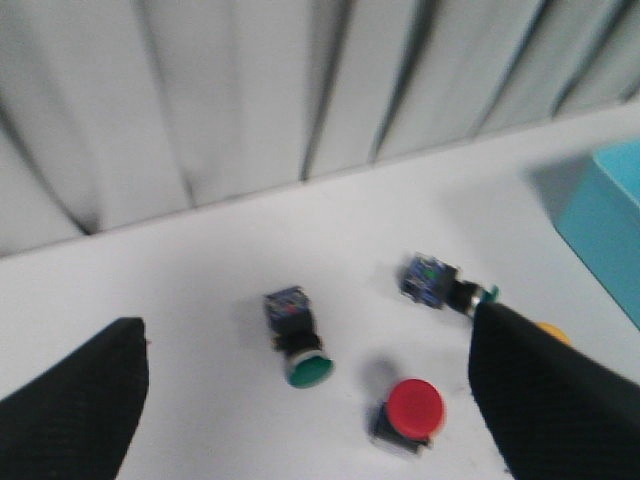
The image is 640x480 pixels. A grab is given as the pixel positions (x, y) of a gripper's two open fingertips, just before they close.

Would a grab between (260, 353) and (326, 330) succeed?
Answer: Yes

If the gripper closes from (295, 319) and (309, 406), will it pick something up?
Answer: No

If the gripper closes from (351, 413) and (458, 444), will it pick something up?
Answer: Yes

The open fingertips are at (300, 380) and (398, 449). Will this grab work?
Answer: No

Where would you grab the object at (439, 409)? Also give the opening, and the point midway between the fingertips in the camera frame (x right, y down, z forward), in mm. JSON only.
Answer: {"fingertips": [[375, 385], [439, 452]], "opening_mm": 58, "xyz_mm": [59, 137, 338]}

